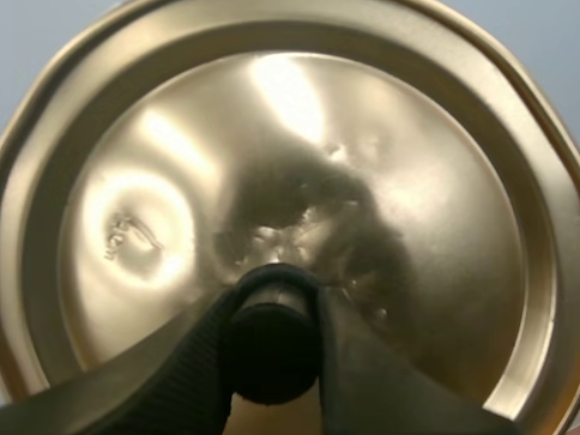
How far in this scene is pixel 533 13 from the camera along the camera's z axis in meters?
0.335

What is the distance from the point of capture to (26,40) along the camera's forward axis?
1.011 feet

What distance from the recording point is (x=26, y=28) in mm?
305

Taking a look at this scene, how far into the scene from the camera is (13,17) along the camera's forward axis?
0.991ft

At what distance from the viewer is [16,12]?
301 millimetres

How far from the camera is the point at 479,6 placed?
1.075 ft

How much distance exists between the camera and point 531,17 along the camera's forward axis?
0.336 m

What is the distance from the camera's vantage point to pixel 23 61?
1.027 ft

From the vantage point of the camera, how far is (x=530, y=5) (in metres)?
0.332
